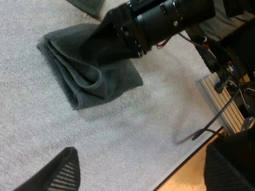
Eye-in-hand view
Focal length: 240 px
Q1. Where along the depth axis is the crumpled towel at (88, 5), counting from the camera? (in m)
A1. 0.495 m

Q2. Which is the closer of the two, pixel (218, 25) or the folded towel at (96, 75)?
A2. The folded towel at (96, 75)

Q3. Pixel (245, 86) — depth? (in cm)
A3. 126.7 cm

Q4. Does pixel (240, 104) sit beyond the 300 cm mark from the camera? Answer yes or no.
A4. No

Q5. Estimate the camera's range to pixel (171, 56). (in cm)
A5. 59.4 cm

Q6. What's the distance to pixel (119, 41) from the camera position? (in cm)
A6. 32.8 cm

